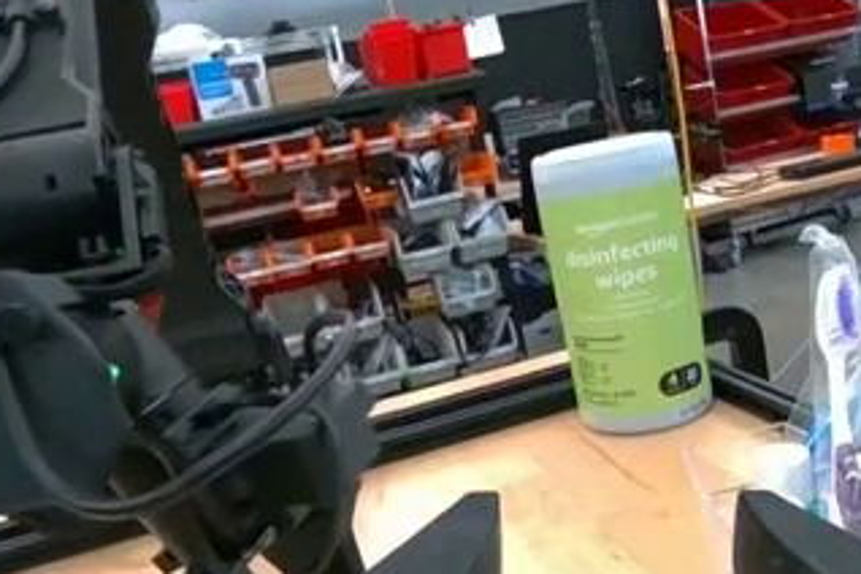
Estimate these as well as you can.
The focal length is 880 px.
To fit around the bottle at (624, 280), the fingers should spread 11 centimetres.
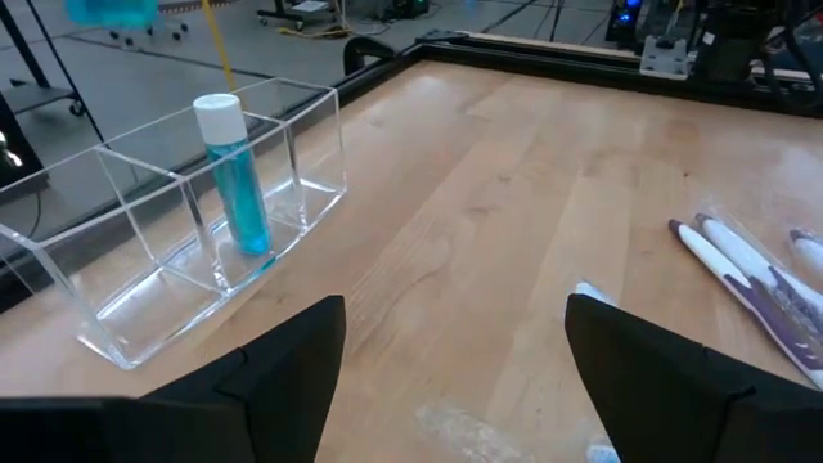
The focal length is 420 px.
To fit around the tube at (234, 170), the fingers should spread 2 centimetres.
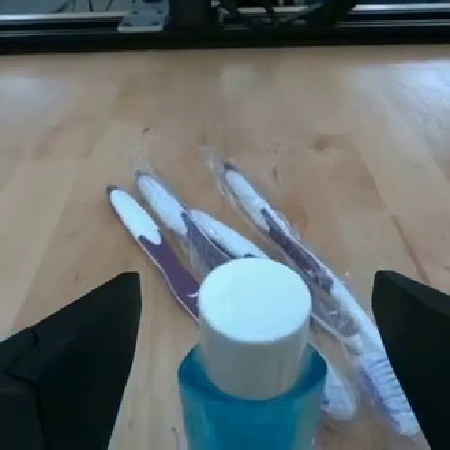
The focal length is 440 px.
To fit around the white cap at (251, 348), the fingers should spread 2 centimetres.
